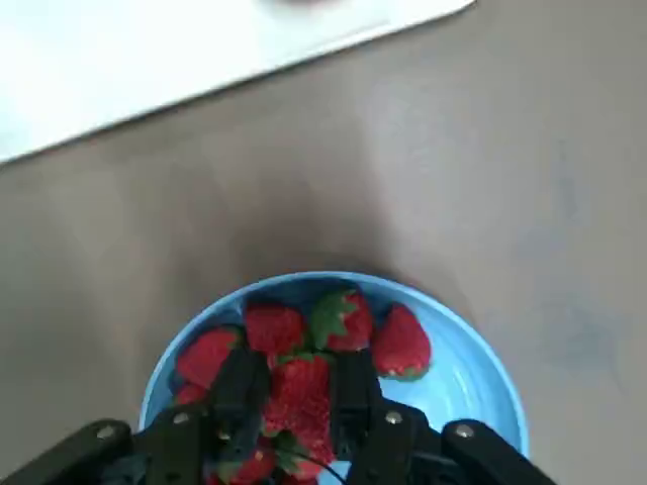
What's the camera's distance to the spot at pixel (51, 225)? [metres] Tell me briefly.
In this image, the depth of the spot at pixel (51, 225) is roughly 0.211 m.
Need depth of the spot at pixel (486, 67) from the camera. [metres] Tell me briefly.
Seen from the camera, the spot at pixel (486, 67) lies at a depth of 0.187 m.
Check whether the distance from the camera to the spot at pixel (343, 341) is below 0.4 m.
Yes.
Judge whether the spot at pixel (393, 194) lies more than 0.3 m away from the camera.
No.
